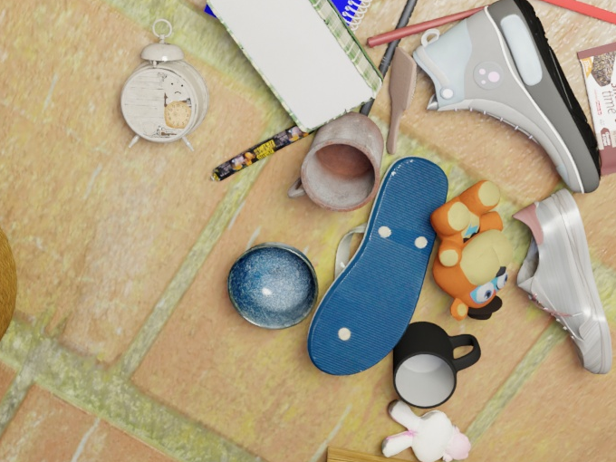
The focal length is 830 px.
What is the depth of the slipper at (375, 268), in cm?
104.6
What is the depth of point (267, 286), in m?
1.03
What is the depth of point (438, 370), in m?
1.02
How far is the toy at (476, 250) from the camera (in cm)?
100.8
